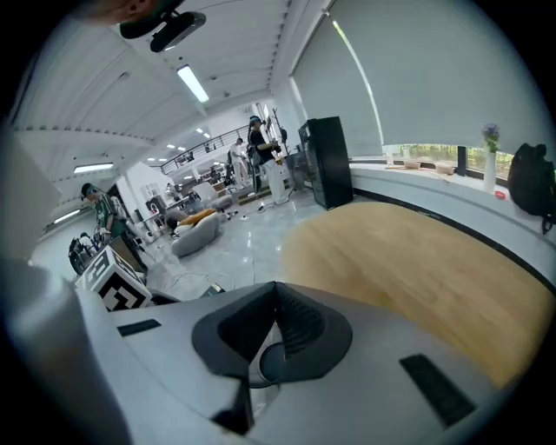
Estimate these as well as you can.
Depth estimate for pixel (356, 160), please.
From the viewpoint of this photo, pixel (356, 160) is 5.6 feet away.
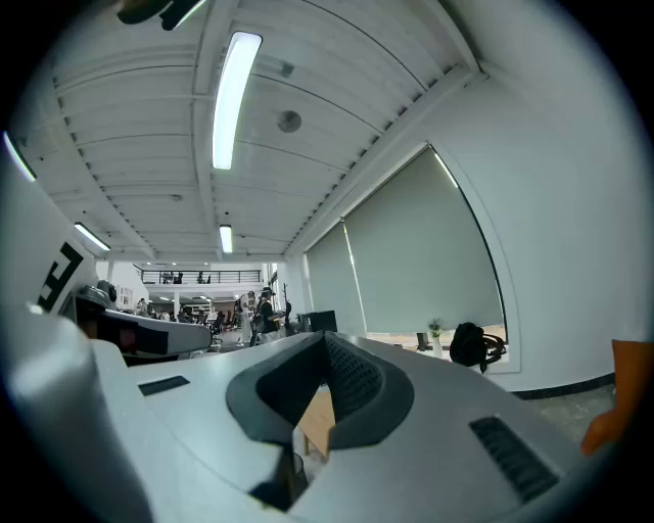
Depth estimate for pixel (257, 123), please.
From the viewpoint of this photo, pixel (257, 123) is 3.8 feet away.
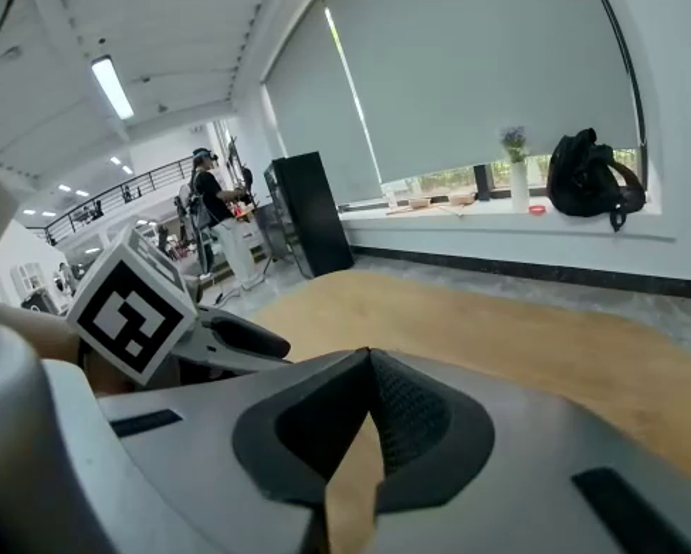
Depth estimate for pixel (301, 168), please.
From the viewpoint of this photo, pixel (301, 168) is 5.0 feet away.
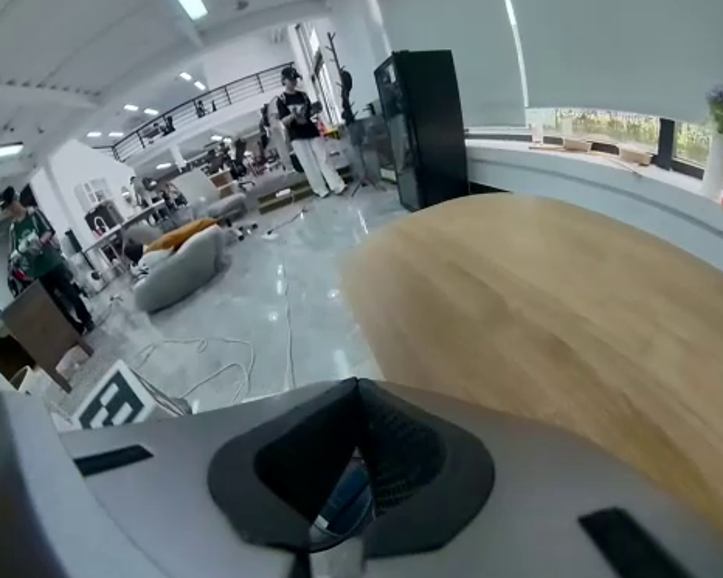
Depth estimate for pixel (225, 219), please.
From the viewpoint of this photo, pixel (225, 219) is 7.6 feet away.
